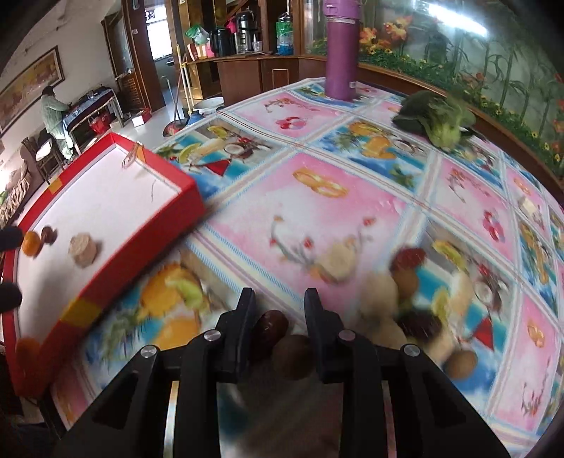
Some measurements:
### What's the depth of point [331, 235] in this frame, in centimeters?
15.5 centimeters

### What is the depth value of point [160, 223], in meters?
0.126 meters

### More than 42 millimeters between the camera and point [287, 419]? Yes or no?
Yes

